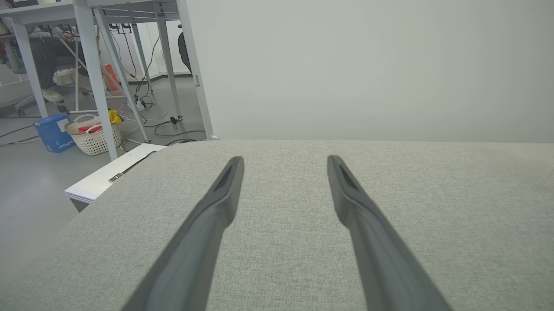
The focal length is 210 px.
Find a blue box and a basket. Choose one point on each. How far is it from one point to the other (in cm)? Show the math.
Blue box: pixel (58, 141), depth ≈ 127.1 cm
Basket: pixel (89, 141), depth ≈ 118.5 cm
Difference across the image ≈ 29.3 cm
Depth difference = 127.1 - 118.5 = 8.6 cm
Distance = √(difference across the image² + depth difference²) = √(29.3² + 8.6²) = 30.5 cm
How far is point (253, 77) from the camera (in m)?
0.65
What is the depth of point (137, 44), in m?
2.11
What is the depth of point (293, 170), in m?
0.36
